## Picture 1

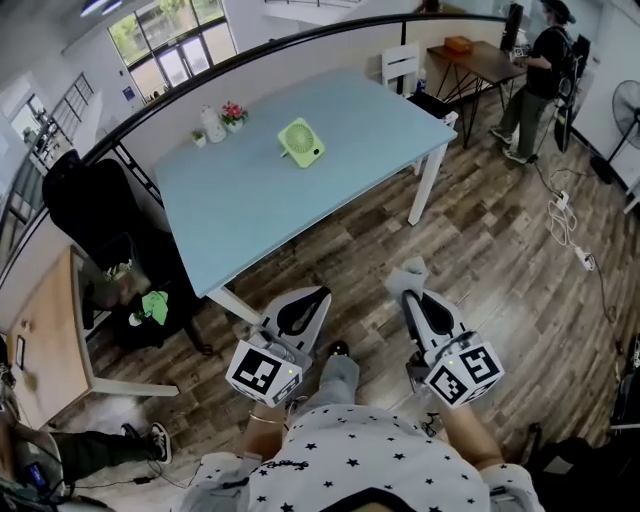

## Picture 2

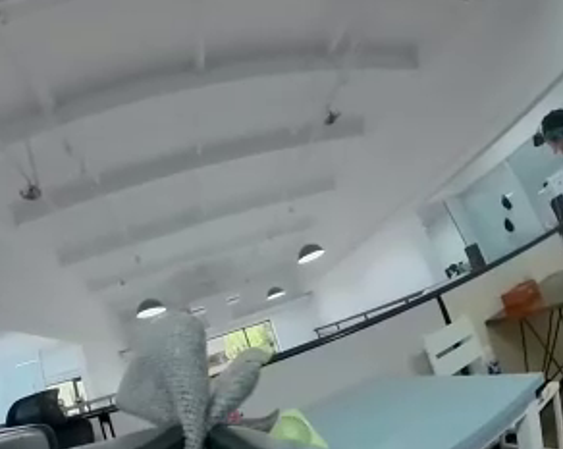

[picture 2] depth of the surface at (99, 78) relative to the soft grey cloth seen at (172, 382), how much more 2.13 meters
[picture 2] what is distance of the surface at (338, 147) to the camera 5.16 meters
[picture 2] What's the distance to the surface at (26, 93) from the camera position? 1.86 meters
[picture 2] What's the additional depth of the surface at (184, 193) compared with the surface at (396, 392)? 3.42 meters
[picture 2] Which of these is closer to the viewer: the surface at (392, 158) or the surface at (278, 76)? The surface at (278, 76)
